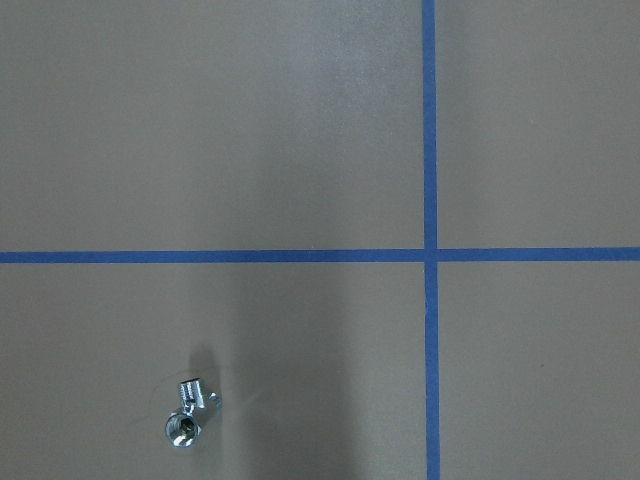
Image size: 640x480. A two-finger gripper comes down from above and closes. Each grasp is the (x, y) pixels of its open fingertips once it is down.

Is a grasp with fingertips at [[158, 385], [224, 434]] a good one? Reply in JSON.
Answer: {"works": true}

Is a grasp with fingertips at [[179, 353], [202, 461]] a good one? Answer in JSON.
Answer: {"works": true}

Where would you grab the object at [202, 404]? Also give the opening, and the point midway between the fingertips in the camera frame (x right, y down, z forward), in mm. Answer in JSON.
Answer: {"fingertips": [[164, 416], [220, 398]], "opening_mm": 46, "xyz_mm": [-96, 128, 348]}

